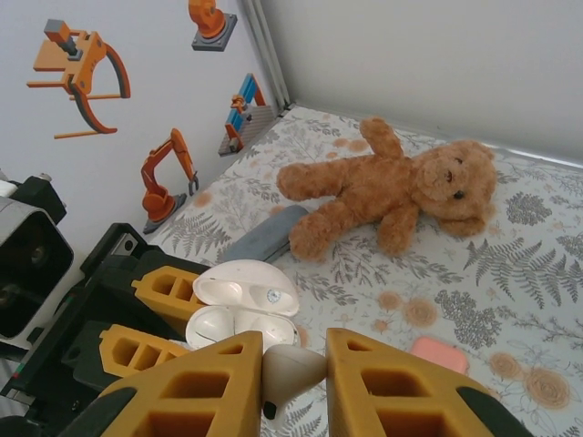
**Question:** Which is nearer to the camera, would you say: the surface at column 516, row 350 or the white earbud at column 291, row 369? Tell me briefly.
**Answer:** Should be the white earbud at column 291, row 369.

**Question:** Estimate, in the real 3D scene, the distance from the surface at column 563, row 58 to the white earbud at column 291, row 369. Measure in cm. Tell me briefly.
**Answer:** Somewhere around 62.3 centimeters.

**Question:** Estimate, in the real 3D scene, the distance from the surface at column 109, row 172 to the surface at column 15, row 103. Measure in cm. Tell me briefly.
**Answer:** Somewhere around 18.0 centimeters.

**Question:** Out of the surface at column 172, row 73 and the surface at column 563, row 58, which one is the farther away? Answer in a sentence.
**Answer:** The surface at column 172, row 73 is further away.

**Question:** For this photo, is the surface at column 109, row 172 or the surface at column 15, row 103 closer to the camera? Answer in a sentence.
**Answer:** The surface at column 15, row 103 is nearer the lens.

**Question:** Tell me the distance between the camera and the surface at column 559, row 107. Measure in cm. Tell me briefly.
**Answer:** About 55.1 centimeters.

